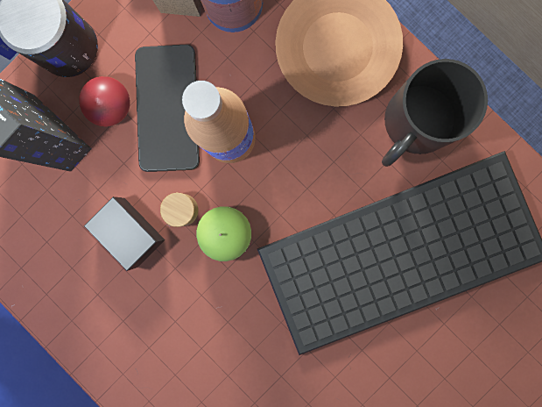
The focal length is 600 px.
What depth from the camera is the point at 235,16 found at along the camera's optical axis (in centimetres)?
65.0

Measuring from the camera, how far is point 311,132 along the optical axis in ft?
2.291

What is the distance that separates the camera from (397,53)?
68.0 centimetres

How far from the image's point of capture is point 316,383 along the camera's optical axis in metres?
0.692

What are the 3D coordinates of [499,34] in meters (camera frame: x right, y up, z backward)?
(0.482, 0.355, -1.270)

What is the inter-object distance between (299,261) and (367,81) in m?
0.221

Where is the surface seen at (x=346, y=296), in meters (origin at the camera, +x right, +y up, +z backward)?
(0.085, -0.104, -0.676)

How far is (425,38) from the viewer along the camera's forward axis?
132.5cm

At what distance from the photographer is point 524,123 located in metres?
1.314

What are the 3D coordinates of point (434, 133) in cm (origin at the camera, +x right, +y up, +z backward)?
(18.8, 8.0, -69.0)

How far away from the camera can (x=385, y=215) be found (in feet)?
2.220

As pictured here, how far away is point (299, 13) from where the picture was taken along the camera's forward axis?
689 mm

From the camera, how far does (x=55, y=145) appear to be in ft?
2.004

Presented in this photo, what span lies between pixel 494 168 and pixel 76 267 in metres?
0.495

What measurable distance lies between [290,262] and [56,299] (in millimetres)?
282
